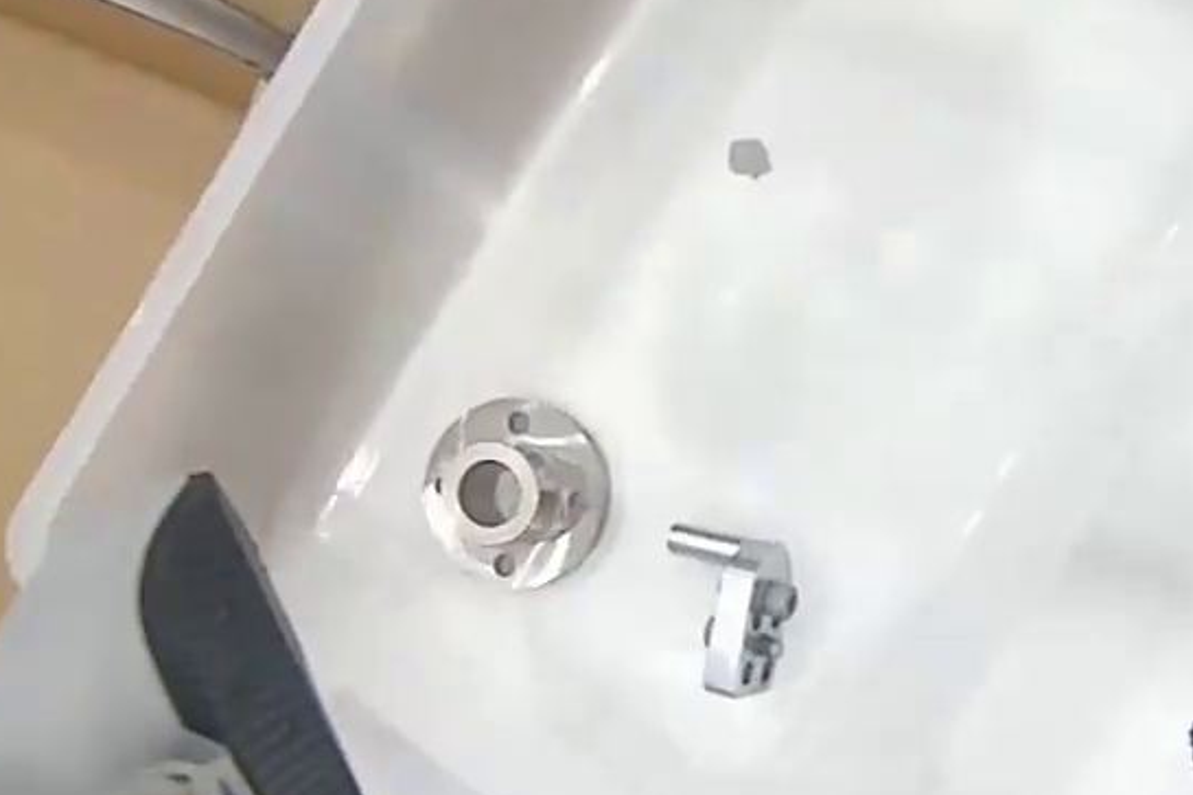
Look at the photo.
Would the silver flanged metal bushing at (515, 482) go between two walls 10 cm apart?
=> yes
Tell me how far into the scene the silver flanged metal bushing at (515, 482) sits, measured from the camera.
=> It's 30.2 cm away.
